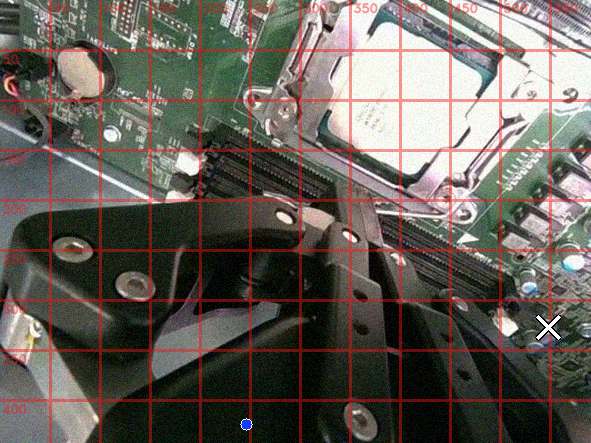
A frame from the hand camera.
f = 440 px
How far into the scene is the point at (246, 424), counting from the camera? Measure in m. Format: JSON {"value_m": 0.064}
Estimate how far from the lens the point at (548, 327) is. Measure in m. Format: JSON {"value_m": 0.194}
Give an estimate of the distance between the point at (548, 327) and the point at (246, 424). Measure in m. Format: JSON {"value_m": 0.180}
